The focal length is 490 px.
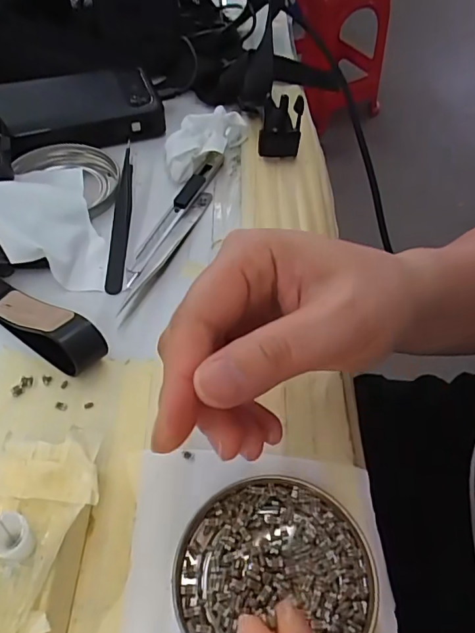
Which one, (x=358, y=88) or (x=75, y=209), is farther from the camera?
(x=358, y=88)

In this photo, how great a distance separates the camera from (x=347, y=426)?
0.25m

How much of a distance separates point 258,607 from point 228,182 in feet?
0.89

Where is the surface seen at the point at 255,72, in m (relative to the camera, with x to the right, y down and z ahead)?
(0.015, -0.204, 0.411)

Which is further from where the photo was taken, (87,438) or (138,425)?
(138,425)

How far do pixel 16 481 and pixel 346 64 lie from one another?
87.11 inches

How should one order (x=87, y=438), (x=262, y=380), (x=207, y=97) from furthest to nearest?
(x=207, y=97) → (x=87, y=438) → (x=262, y=380)

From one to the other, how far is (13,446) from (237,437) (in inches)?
3.89

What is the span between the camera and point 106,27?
1.492ft

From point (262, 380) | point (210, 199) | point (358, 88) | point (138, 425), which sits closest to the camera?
point (262, 380)

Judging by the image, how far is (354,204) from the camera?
2.062 ft

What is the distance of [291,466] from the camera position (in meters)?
0.23

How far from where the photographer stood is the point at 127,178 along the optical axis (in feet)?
1.18

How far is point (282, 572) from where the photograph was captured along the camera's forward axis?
200 millimetres

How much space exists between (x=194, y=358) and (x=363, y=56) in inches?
87.76

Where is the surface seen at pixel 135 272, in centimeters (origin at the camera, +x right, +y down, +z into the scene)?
(-6.2, -2.7, 30.2)

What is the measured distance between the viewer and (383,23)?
1694mm

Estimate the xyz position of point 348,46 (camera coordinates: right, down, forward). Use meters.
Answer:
(0.431, -1.050, 1.918)

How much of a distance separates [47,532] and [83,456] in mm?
30

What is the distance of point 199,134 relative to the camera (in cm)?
37.6

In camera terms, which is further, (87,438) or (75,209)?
(75,209)

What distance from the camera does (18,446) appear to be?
0.20 m
